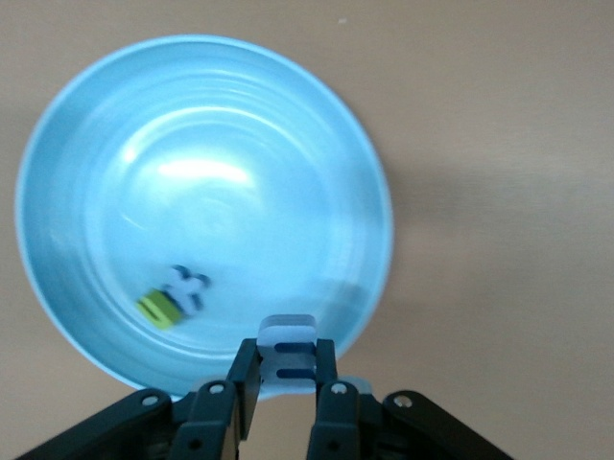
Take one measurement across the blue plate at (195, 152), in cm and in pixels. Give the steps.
True size ≈ 19.5 cm
Opposite edges: (22, 254), (378, 163)
Apparent size = √((378 - 22)² + (254 - 163)²) = 367 px
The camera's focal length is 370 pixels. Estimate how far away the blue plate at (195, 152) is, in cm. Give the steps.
Distance = focal length · true size / apparent size = 370 · 19.5 / 367 = 19.7 cm
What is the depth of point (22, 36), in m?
0.206
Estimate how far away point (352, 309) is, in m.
0.209
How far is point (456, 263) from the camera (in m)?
0.225
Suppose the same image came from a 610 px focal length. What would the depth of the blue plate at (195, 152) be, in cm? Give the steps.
Distance = focal length · true size / apparent size = 610 · 19.5 / 367 = 32.4 cm
